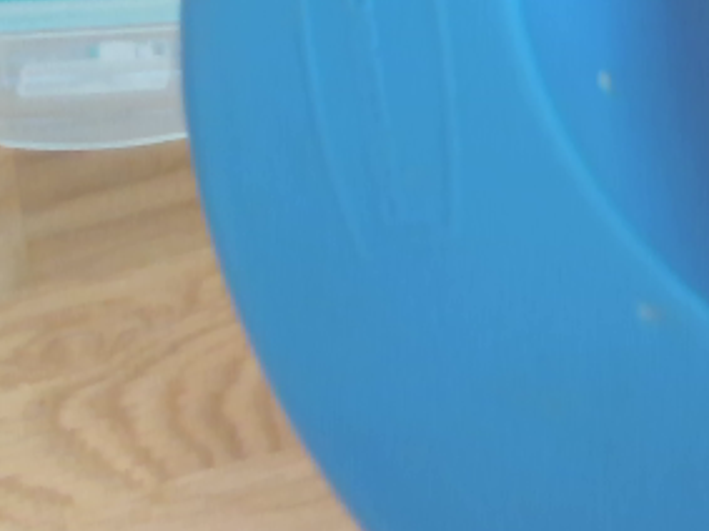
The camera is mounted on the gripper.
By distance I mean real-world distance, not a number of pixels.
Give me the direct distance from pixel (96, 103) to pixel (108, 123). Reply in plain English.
0.5cm
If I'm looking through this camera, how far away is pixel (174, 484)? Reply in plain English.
34.6cm from the camera.
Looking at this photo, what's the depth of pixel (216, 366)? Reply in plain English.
Roughly 35.2cm from the viewpoint.
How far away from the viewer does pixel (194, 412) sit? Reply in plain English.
35.0cm, roughly.
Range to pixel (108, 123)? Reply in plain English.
31.5cm from the camera.
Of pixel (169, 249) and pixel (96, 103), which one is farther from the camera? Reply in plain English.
The more distant is pixel (169, 249).
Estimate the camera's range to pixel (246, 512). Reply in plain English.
The depth is 34.3cm.
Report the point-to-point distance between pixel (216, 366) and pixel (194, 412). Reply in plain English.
I get 1.1cm.
